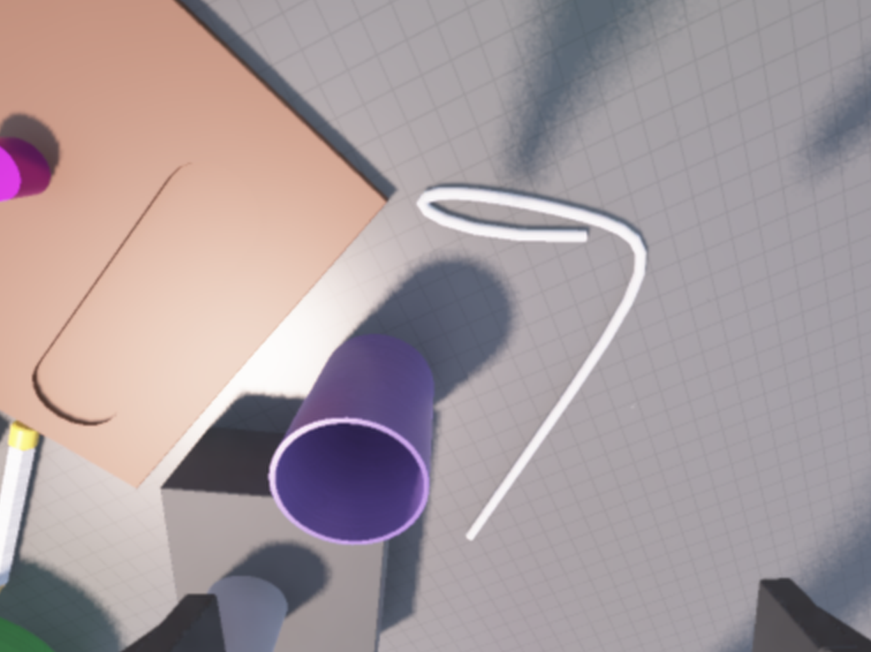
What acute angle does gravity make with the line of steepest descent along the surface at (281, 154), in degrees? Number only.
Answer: 90
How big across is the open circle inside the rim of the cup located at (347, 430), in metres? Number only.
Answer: 0.054
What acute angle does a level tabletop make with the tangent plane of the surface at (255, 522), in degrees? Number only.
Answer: 0
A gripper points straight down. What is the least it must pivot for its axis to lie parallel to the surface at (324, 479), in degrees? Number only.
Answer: 0
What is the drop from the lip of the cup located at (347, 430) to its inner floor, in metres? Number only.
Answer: 0.077
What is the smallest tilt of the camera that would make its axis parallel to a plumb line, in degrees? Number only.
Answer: 21
